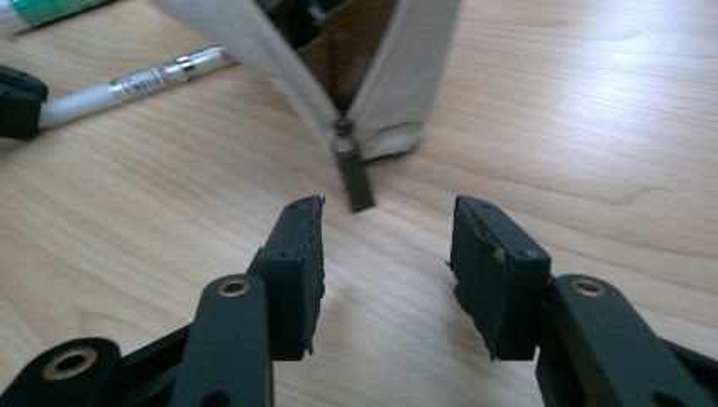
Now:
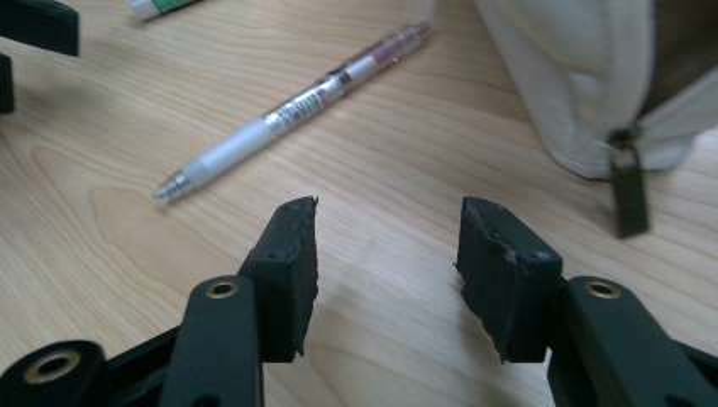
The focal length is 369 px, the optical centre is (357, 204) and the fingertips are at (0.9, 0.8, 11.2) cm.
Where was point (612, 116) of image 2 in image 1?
[321, 112]
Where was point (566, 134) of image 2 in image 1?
[313, 128]
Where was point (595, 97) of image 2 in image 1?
[298, 97]
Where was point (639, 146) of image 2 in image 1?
[358, 136]
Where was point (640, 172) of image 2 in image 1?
[360, 157]
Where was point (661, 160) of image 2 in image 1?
[387, 147]
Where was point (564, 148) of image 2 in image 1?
[320, 140]
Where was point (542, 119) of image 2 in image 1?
[302, 115]
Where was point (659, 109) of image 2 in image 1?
[353, 106]
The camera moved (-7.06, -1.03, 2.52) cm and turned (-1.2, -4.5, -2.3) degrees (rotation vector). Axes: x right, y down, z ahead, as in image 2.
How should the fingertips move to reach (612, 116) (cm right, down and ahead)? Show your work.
In image 1: (321, 112)
Lens distortion: small
Without the rotation = (321, 112) rotated by (1.2, 4.5, 2.3) degrees = (354, 103)
Shift in x = 354 − 612 = -258 px
Pixels from centre = 354 − 357 = -3 px
Depth = (focal length × move right − pixels from centre × move ahead) ÷ shift = (369 × (-7.06) − (-3) × 2.52) ÷ (-258) = (-2605.14 − (-7.56)) ÷ (-258) = -2597.58 ÷ (-258) = 10.1 cm
Right of the camera = (x − centre x) × depth ÷ focal length = (612 − 357) × 10.1 ÷ 369 = 7.0 cm
Down from the camera = (y − centre y) × depth ÷ focal length = (116 − 204) × 10.1 ÷ 369 = -2.4 cm
From the fingertips = (right, down, depth) − fingertips = (7.0, -2.4, 10.1) − (0.9, 0.8, 11.2) = (6.1, -3.2, -1.1) cm
Between the fingers? no
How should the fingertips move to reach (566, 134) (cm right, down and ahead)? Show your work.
In image 1: (313, 128)
Lens distortion: small
Without the rotation = (313, 128) rotated by (1.2, 4.5, 2.3) degrees = (345, 119)
Shift in x = 345 − 566 = -221 px
Pixels from centre = 345 − 357 = -12 px
Depth = (focal length × move right − pixels from centre × move ahead) ÷ shift = (369 × (-7.06) − (-12) × 2.52) ÷ (-221) = (-2605.14 − (-30.24)) ÷ (-221) = -2574.9 ÷ (-221) = 11.7 cm
Right of the camera = (x − centre x) × depth ÷ focal length = (566 − 357) × 11.7 ÷ 369 = 6.6 cm
Down from the camera = (y − centre y) × depth ÷ focal length = (134 − 204) × 11.7 ÷ 369 = -2.2 cm
From the fingertips = (right, down, depth) − fingertips = (6.6, -2.2, 11.7) − (0.9, 0.8, 11.2) = (5.7, -3.0, 0.5) cm
Between the fingers? no
